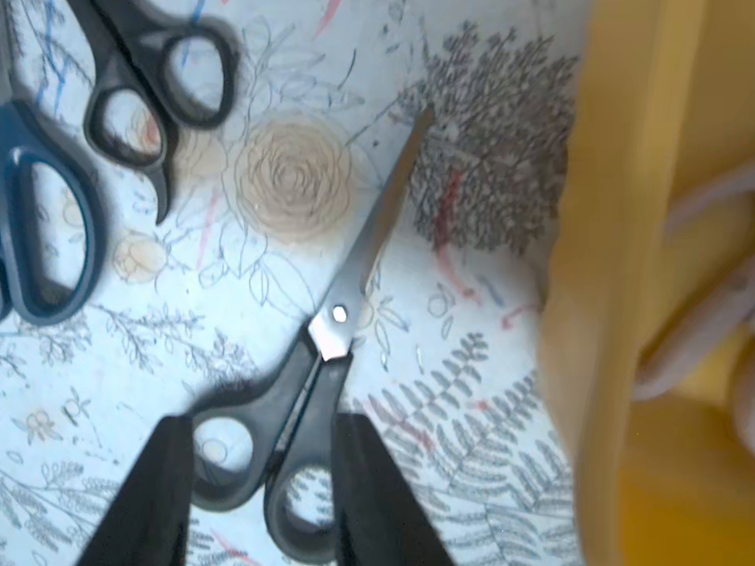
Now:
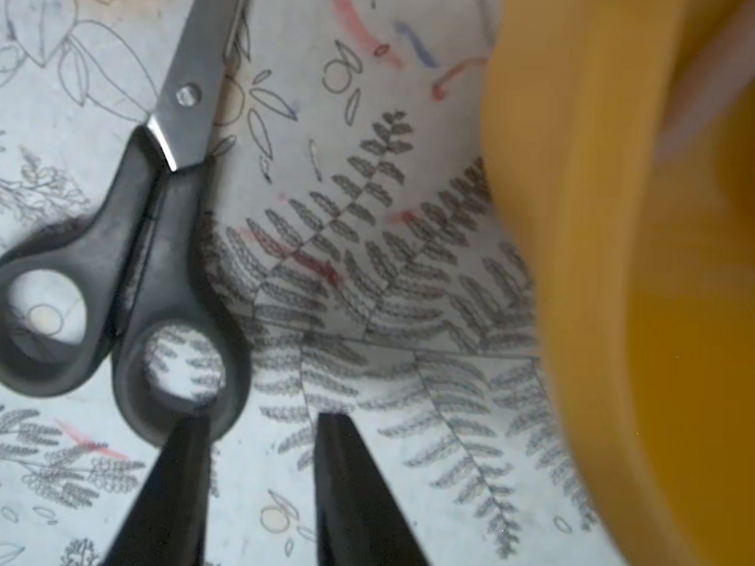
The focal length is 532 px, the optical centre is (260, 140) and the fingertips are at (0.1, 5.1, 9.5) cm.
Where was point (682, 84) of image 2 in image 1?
[668, 347]
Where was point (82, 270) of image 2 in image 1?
[256, 422]
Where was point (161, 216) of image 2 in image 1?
[314, 390]
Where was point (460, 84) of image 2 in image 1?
[520, 320]
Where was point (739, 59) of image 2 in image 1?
[703, 337]
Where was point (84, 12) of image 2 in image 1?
[271, 247]
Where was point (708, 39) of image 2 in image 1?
[680, 318]
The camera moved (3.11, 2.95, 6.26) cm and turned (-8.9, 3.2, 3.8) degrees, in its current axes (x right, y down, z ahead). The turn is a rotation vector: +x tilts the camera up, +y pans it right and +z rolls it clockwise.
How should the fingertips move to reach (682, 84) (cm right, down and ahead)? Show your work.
Same point in image 1: (668, 347)
Lens distortion: small, but non-square pixels can throw off triangulation
Estimated depth: about 8.8 cm
Right of the camera = (x - centre x) * depth / focal length = (682 - 260) * 8.8 / 532 = 7.0 cm
Down from the camera = (y - centre y) * depth / focal length = (84 - 140) * 8.8 / 532 = -0.9 cm
From the fingertips = (right, down, depth) - fingertips = (7.0, -0.9, 8.8) - (0.1, 5.1, 9.5) = (6.9, -6.0, -0.7) cm
Is that point where the fingertips would close? no
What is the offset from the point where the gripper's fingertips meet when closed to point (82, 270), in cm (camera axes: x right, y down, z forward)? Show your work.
Same point in image 1: (256, 422)
Lens distortion: small
Without the rotation = (256, 422) rotated by (8.9, -3.2, -3.8) degrees = (242, 324)
Disparity in x = 242 - 82 = 160 px
Pixels from centre = 242 - 260 = -18 px
Depth = (focal length * move right - pixels from centre * move ahead) / disparity = (532 * 3.11 - (-18) * 6.26) / 160 = (1654.52 - (-112.68)) / 160 = 1767.2 / 160 = 11.0 cm
Right of the camera: about -3.7 cm
Down from the camera: about 2.5 cm
From the fingertips = (right, down, depth) - fingertips = (-3.7, 2.5, 11.0) - (0.1, 5.1, 9.5) = (-3.8, -2.6, 1.5) cm
Is that point where the fingertips would close? no
